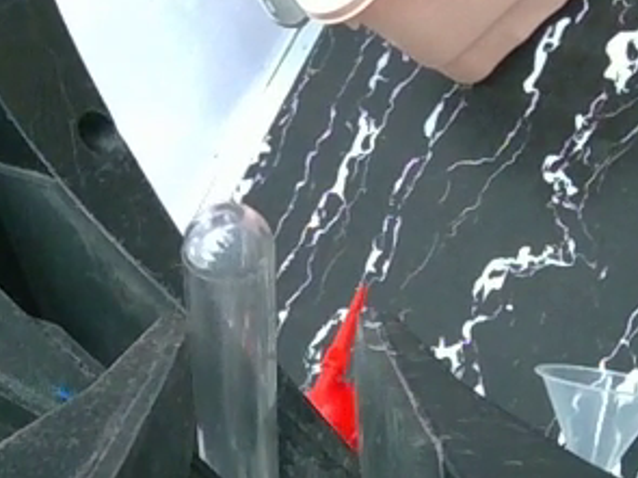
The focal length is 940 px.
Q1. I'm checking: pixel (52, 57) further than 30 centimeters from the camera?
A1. No.

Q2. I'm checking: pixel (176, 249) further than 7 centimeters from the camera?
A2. Yes.

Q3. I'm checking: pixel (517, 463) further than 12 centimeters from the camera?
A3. No.

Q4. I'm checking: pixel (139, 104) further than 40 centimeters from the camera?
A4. Yes.

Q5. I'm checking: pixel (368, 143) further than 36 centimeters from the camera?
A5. Yes.

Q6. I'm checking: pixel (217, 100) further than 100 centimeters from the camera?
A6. No.

